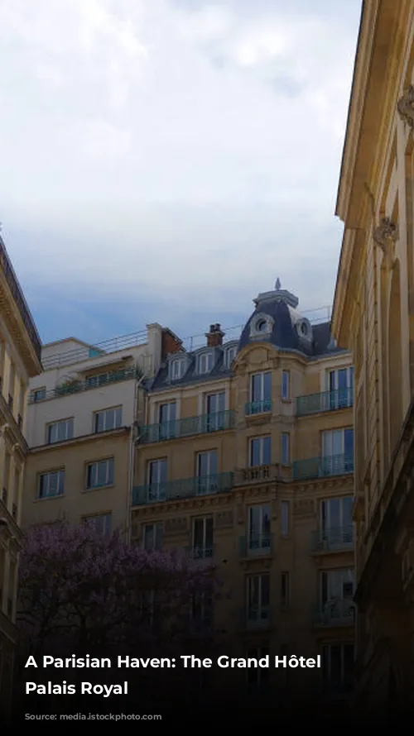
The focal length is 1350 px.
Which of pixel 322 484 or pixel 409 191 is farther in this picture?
pixel 322 484

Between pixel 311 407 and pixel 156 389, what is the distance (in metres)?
9.00

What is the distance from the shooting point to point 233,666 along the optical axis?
56875mm

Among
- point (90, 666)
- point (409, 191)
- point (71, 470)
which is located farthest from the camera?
point (71, 470)

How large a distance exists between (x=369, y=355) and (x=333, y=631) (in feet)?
87.8

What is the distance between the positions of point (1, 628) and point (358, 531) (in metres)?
14.5

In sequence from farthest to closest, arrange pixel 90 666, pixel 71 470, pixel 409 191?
pixel 71 470, pixel 90 666, pixel 409 191

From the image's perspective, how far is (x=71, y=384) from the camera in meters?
68.4

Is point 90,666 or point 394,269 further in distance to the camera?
point 90,666

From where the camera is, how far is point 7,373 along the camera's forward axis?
4566cm

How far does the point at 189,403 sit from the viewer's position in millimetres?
64312

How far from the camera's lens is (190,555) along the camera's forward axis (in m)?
59.9

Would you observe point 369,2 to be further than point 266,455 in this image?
No

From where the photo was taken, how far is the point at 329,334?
209 feet

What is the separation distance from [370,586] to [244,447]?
112 ft

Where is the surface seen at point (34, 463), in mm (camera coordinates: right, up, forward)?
(-8574, -4749, 67188)

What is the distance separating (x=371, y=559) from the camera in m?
25.2

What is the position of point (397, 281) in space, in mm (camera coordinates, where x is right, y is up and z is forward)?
(3705, 1680, 26266)

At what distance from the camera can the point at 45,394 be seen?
229 ft

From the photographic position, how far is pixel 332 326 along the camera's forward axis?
39.0m

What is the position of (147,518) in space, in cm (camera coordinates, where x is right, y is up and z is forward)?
(-272, -694, 6216)

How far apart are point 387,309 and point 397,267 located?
5.02 ft

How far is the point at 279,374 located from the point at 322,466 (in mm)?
5041
